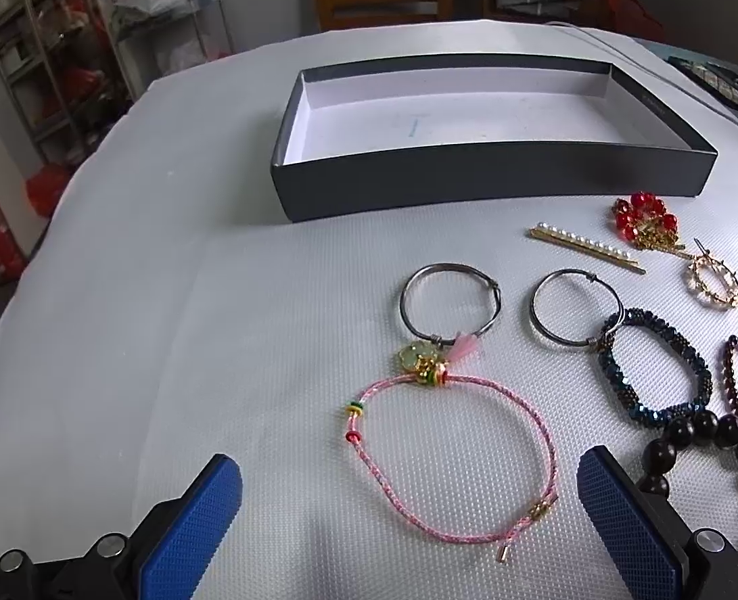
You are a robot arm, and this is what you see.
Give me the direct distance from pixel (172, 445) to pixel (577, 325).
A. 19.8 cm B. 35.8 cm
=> A. 19.8 cm
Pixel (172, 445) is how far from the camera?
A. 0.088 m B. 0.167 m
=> B. 0.167 m
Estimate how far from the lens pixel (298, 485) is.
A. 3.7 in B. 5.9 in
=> B. 5.9 in
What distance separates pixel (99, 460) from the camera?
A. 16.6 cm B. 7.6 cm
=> A. 16.6 cm
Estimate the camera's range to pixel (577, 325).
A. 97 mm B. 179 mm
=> B. 179 mm
